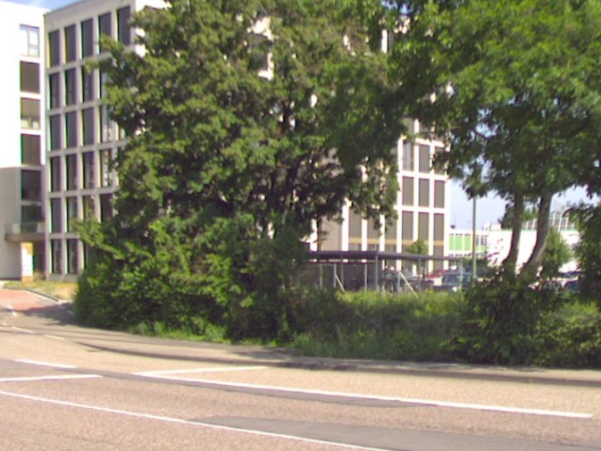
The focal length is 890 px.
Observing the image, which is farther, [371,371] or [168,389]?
[371,371]

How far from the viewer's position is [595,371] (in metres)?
16.7

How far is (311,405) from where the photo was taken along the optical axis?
12.1 meters

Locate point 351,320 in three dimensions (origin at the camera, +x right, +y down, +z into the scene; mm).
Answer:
(1603, 2888, 27717)

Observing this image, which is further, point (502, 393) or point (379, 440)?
point (502, 393)

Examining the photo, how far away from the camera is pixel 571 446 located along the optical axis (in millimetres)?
8266

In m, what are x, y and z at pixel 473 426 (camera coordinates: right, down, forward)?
(1.96, 2.20, 9.83)

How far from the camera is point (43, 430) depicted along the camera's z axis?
9801 mm

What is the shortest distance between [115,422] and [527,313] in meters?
10.8

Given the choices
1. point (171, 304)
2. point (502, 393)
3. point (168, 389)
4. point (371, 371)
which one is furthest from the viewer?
point (171, 304)

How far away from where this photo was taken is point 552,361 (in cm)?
1773

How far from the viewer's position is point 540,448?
806cm

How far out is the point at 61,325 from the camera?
121 ft

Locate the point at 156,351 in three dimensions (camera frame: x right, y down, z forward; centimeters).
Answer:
(-414, 355, 2564)

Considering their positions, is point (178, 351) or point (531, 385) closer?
point (531, 385)

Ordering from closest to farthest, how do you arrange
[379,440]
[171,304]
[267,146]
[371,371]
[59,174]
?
[379,440] < [371,371] < [171,304] < [267,146] < [59,174]

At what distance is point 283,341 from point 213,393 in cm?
1419

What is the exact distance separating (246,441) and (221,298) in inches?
798

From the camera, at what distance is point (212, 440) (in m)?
8.86

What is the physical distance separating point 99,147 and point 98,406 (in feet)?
210

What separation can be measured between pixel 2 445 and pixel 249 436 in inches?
97.1

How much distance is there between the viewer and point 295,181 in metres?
37.9

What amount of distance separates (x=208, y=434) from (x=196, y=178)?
2270 cm
